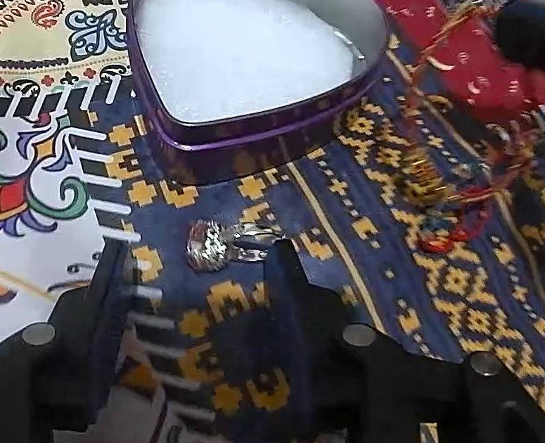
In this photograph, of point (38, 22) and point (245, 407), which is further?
point (38, 22)

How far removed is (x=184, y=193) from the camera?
143 mm

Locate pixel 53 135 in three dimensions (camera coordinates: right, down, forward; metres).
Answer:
(-0.077, -0.029, 0.137)

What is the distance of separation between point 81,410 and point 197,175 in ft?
0.291

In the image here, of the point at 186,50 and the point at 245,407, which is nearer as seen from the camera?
the point at 245,407

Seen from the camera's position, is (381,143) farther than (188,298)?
Yes

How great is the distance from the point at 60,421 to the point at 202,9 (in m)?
0.148

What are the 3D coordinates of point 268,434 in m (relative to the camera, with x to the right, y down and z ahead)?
(0.001, 0.062, 0.115)

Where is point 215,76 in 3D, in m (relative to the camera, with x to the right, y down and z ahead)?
(-0.019, -0.049, 0.140)

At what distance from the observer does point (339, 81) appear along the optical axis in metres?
0.143

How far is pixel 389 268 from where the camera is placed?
14.2cm

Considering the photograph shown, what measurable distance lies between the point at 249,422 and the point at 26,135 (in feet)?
0.394

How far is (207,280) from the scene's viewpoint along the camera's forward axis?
0.132 m

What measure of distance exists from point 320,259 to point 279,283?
34mm

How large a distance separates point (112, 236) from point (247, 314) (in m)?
0.049

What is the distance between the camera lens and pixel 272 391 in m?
0.121

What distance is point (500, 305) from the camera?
5.70 inches

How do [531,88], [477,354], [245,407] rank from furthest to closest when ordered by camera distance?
[531,88]
[245,407]
[477,354]

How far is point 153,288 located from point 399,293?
0.260 feet

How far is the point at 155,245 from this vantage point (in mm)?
133

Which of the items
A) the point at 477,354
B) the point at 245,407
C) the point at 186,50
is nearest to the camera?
the point at 477,354

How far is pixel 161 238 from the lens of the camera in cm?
13.4

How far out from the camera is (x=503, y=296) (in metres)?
0.146
